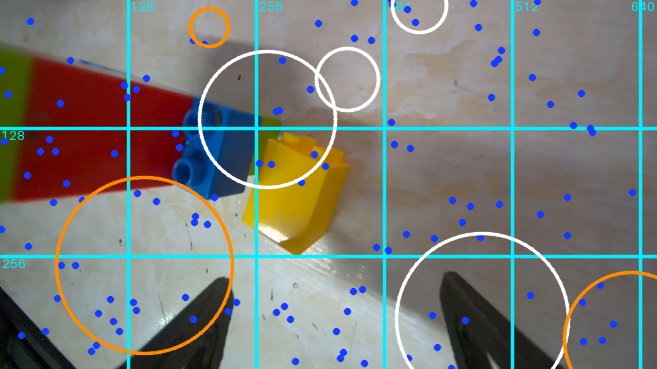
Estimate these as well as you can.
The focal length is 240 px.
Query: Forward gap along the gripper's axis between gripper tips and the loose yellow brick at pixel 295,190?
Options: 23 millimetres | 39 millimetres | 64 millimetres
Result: 23 millimetres
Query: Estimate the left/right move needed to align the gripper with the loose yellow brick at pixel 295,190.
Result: Left by 18 millimetres.
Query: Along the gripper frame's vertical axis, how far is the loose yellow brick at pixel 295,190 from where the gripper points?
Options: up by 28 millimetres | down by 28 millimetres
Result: up by 28 millimetres
